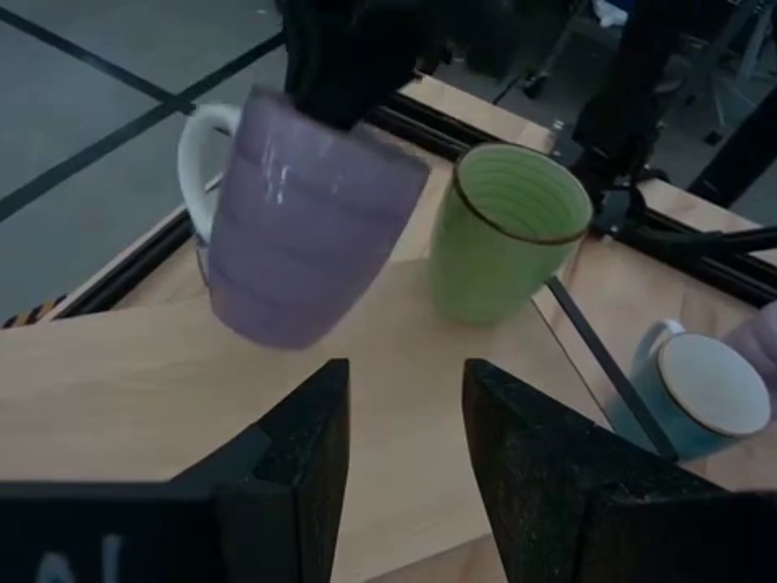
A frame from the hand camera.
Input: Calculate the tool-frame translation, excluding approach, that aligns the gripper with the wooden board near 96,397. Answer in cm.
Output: The sideways and vertical offset from the gripper's axis to the wooden board near 96,397 is 16.4 centimetres left and 9.9 centimetres down.
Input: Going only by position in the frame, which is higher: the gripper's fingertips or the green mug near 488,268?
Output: In the frame, the green mug near 488,268 appears higher than the gripper's fingertips.
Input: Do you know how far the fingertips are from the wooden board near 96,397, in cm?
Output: From the end effector fingertips to the wooden board near 96,397 it is 25.0 centimetres.
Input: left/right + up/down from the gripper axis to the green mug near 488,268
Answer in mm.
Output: Aligning the claw with the green mug near 488,268 in the tool frame takes 60 millimetres right and 35 millimetres down.
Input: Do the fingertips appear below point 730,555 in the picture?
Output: No.
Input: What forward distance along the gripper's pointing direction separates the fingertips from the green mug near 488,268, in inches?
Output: Projected onto the approach axis, the distance from the fingertips to the green mug near 488,268 comes to 8.0 inches.
